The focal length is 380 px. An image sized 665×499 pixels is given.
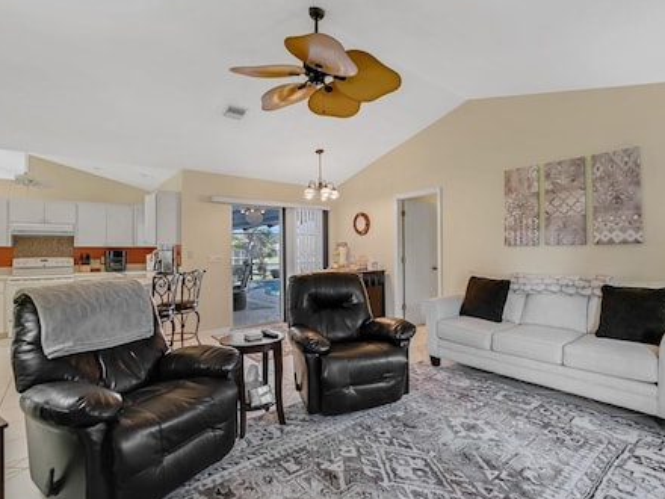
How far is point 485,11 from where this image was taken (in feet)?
8.01

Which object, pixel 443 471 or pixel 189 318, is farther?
pixel 189 318

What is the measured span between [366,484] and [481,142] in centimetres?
385

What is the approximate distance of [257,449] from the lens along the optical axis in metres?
2.31

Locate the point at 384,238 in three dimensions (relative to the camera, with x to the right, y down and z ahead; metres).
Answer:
(0.83, -0.17, 5.93)

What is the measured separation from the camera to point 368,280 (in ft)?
18.9

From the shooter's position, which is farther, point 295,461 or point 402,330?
point 402,330

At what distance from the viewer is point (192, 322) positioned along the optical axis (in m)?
5.62

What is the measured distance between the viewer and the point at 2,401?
325cm

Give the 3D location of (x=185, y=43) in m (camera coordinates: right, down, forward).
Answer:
(-1.15, -1.62, 3.16)

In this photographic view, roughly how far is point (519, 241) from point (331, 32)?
2.77m

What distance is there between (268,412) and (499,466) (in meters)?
1.63

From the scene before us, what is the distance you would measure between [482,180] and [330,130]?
6.44 feet

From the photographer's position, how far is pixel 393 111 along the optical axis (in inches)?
181

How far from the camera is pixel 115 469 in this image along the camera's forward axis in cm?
163

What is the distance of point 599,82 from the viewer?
10.7 ft

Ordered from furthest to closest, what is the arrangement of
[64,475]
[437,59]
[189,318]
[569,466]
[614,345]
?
[189,318]
[437,59]
[614,345]
[569,466]
[64,475]

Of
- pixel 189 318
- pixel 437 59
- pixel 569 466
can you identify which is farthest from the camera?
pixel 189 318

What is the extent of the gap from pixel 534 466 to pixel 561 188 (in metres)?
2.71

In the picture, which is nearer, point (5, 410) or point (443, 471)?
point (443, 471)

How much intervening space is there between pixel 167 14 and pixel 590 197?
3.84 m

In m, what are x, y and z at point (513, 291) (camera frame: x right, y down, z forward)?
(1.85, 0.43, 3.78)

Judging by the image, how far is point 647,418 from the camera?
8.32ft
